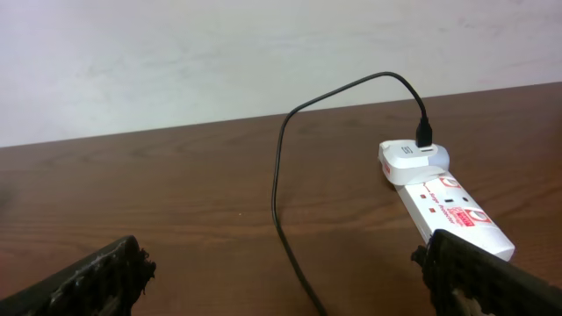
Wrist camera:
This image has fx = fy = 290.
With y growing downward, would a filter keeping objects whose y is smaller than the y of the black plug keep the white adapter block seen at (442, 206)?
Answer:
no
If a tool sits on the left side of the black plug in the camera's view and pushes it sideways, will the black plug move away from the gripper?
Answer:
yes
